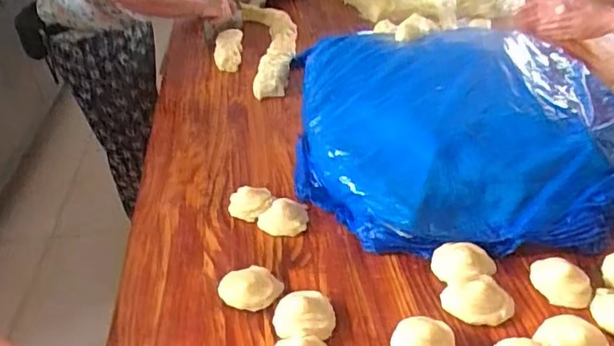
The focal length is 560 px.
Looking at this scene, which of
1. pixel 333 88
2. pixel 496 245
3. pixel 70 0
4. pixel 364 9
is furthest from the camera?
pixel 364 9

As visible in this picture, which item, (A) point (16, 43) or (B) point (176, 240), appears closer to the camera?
(B) point (176, 240)

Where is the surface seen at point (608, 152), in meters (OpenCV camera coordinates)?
(0.492, -0.034, 0.920)

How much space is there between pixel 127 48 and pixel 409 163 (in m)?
0.908

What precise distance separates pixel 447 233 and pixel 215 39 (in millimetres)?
947

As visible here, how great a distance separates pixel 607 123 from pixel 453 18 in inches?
32.97

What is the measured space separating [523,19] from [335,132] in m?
0.848

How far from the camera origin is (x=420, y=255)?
34.46 inches

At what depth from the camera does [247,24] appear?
1725 mm

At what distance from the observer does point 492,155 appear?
90.6 centimetres

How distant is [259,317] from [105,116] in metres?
1.055

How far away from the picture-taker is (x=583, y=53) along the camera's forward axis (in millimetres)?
1501

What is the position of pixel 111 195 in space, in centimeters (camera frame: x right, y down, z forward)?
(-67.4, 7.7, 194.7)

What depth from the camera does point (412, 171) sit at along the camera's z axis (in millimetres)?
902

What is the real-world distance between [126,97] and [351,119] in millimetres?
798

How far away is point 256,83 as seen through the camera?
132.3cm

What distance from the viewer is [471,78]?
105.9cm

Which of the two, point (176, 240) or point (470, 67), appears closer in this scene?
point (176, 240)

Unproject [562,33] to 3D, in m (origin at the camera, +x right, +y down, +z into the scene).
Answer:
(0.687, -0.375, 1.517)

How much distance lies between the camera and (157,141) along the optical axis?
1.192 metres

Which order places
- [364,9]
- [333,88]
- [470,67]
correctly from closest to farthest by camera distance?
[470,67]
[333,88]
[364,9]

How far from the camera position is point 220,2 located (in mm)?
1573

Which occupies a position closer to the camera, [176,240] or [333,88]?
[176,240]
